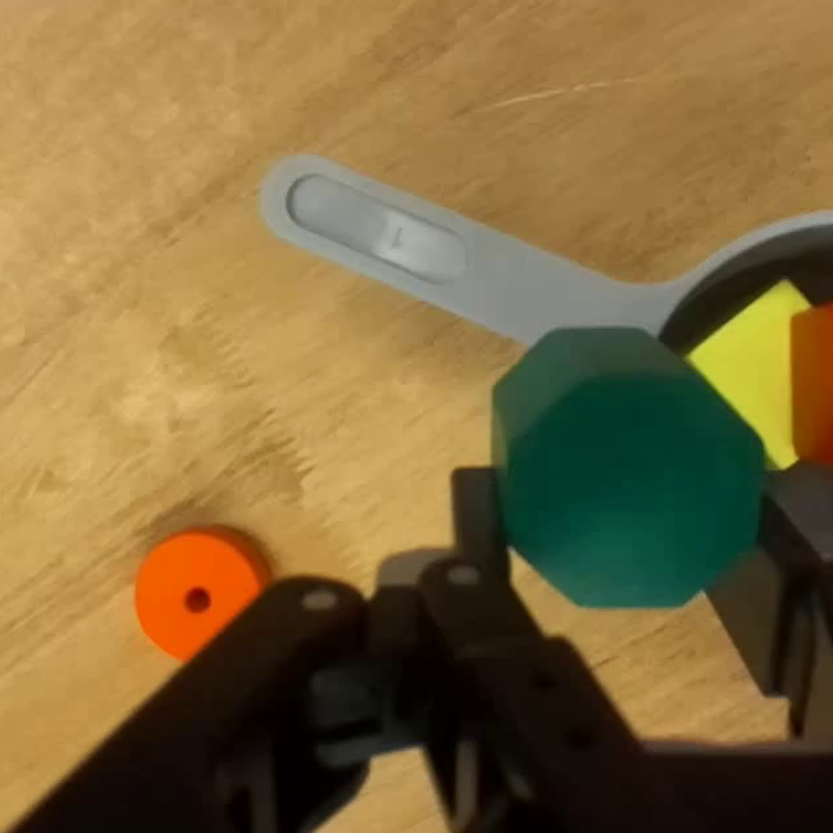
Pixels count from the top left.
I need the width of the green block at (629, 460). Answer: I'd estimate 47 mm.
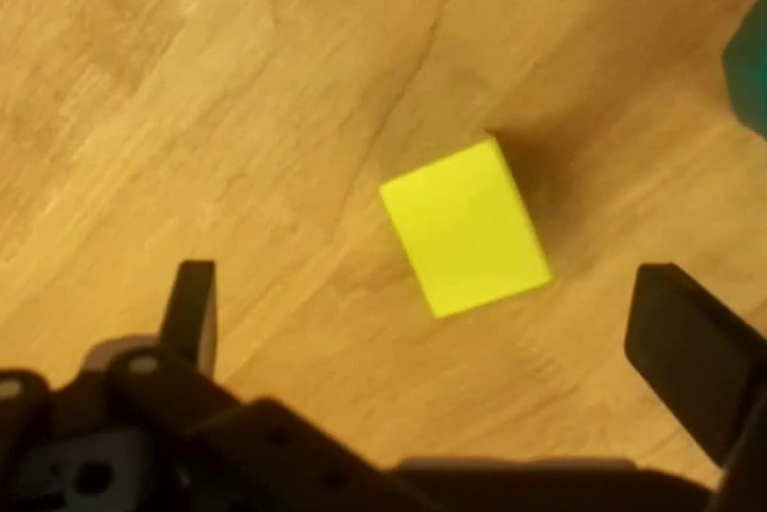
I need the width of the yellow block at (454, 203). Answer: I'd estimate 28 mm.
